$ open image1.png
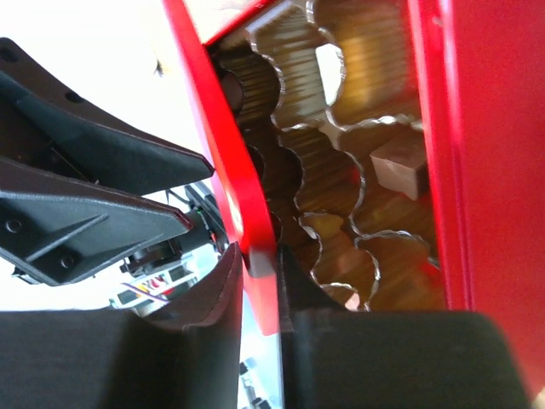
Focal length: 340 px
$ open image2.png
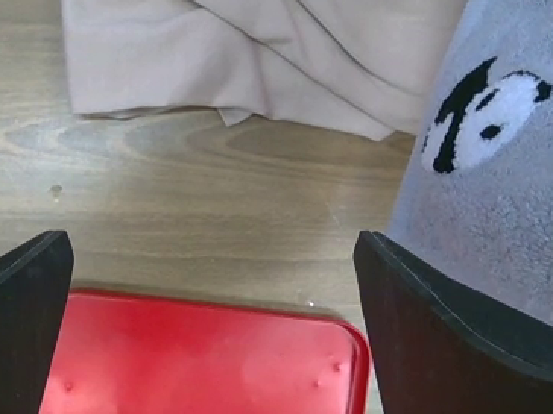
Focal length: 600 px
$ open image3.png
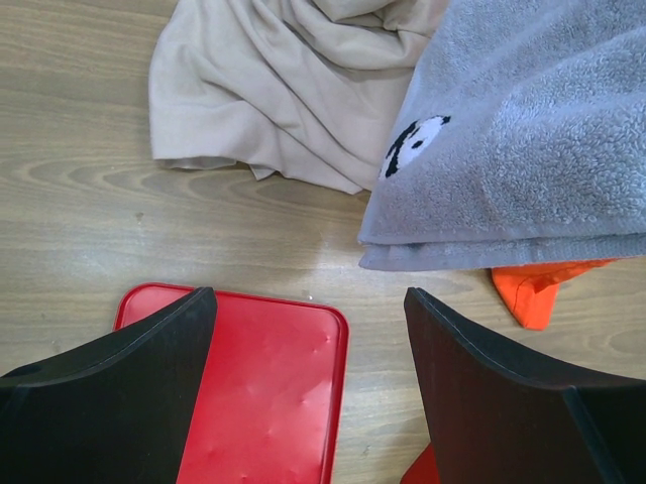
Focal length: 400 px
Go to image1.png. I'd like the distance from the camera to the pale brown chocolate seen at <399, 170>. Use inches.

4.5

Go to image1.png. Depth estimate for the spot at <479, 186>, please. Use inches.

3.2

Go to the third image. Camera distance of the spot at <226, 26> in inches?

12.8

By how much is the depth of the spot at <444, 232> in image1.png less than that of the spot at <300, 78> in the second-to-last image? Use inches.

9.5

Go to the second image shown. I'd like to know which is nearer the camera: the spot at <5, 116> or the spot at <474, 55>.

spot at <474, 55>

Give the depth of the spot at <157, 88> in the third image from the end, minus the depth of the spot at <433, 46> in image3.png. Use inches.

10.4

